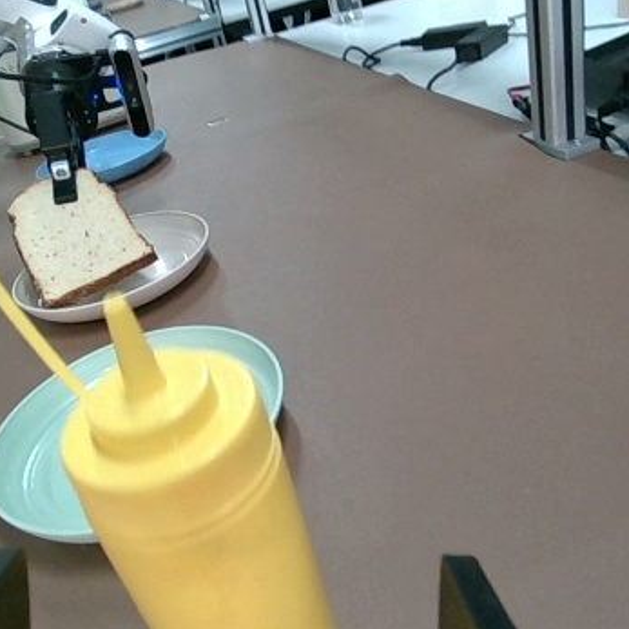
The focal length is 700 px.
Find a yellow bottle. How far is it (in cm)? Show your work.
Position in the image: (211, 568)
Edges: (86, 514), (269, 418)
Size in pixels = √((269 - 86)² + (514 - 418)²) = 207 px
Real size ≈ 5.8 cm
Distance from the camera = focal length × real size / size in pixels = 700 × 5.8 / 207 = 19.6 cm
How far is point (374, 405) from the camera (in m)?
0.444
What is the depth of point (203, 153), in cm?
99.5
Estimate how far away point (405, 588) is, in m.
0.326
